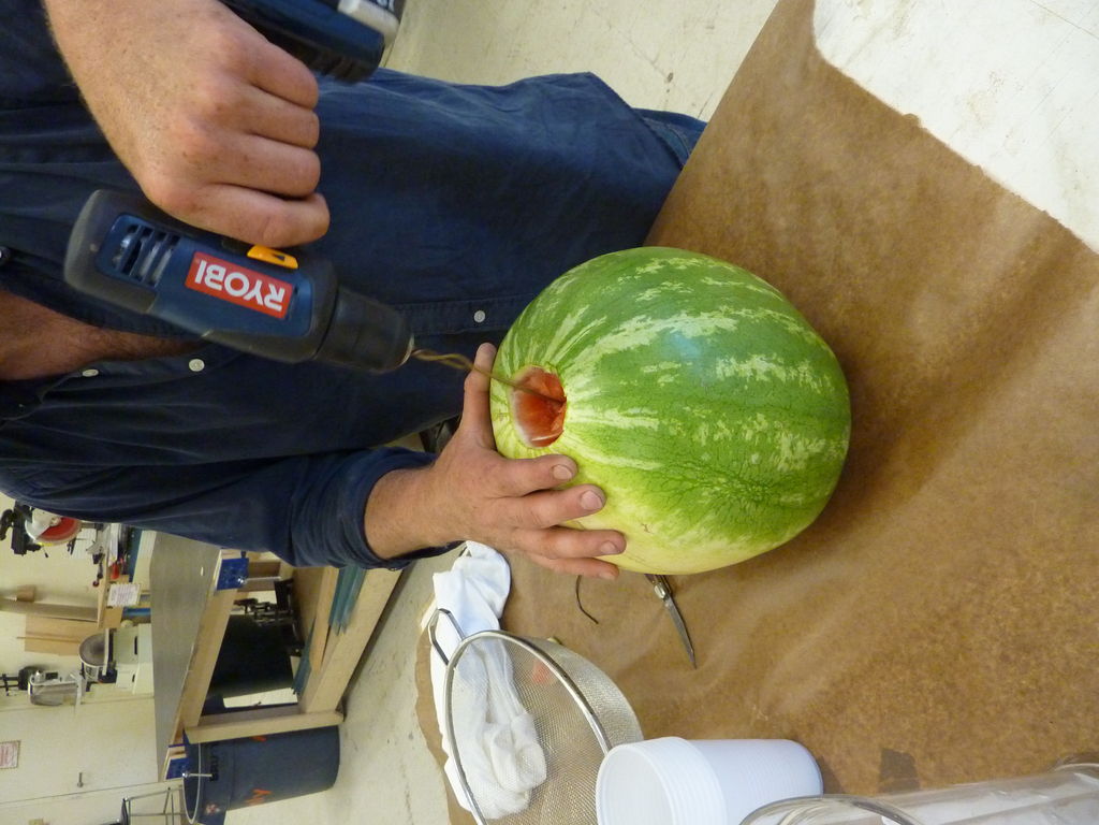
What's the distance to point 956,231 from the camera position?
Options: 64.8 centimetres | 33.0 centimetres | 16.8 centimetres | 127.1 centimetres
64.8 centimetres
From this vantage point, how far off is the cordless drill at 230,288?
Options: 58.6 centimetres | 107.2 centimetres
58.6 centimetres
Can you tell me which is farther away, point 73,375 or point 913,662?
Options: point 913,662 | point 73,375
point 73,375
